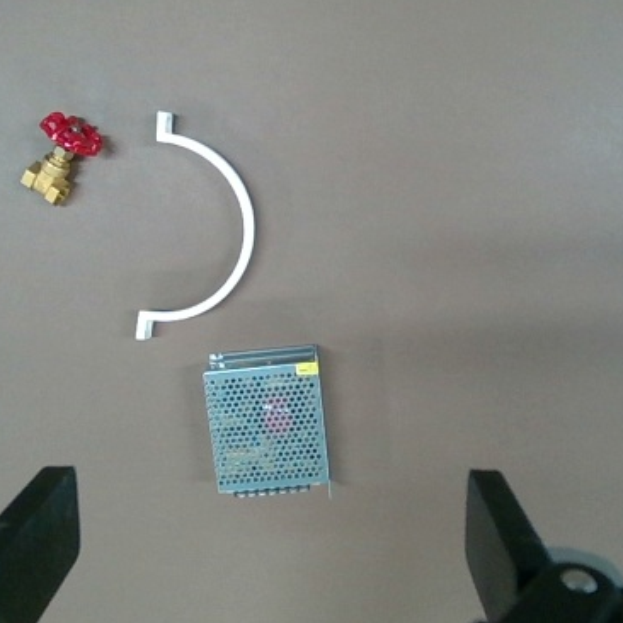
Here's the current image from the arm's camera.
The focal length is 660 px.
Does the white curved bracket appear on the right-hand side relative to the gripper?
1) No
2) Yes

1

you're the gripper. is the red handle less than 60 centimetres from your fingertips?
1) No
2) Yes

2

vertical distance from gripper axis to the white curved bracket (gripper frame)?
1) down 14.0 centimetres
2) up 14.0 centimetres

2

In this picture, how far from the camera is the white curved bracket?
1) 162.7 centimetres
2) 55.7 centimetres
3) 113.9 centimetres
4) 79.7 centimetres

2

